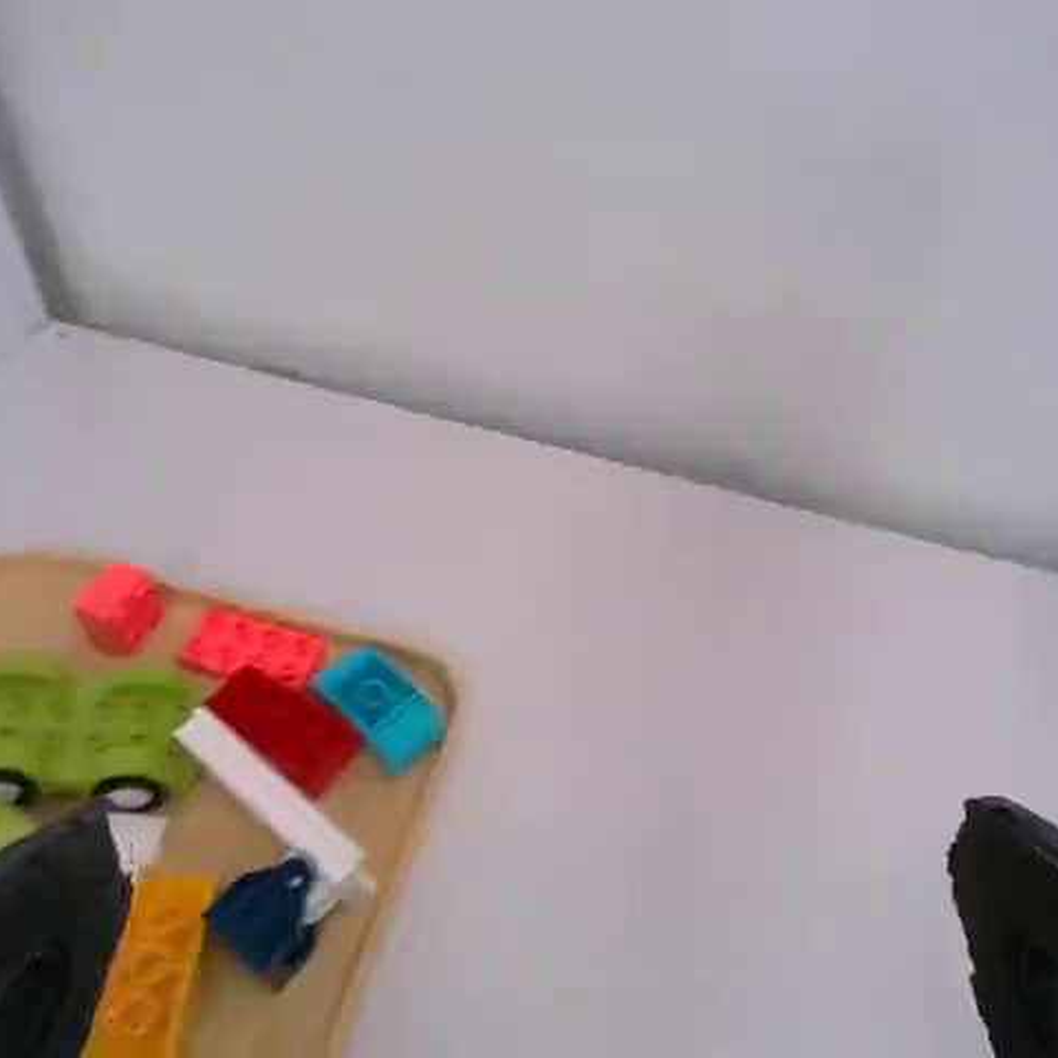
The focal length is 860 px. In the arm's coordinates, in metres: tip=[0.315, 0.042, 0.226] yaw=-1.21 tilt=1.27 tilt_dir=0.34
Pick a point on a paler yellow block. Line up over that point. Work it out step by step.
Paler yellow block: at (144, 1008)
Spot straight below the gripper: below the picture
Error right in the picture ≈ -0.121 m
Error up in the picture ≈ 0.059 m
Picture right, in the arm's axes = (cos(yaw), sin(yaw)) = (cos(-1.21), sin(-1.21)) = (0.353, -0.936)
Picture up, in the arm's axes = (-sin(yaw), cos(yaw)) = (0.936, 0.353)
Move = error right * picture right + error up * picture up = -0.121 * (0.353, -0.936) + 0.059 * (0.936, 0.353) = (0.013, 0.134) m
New position = tip + move = (0.315, 0.042) + (0.013, 0.134) = (0.328, 0.176) m
Length of the move = sqrt(0.013^2 + 0.134^2) = 0.135 m
Lined up before the move (within 0.02 m)? 0.135 >= 0.02, so no
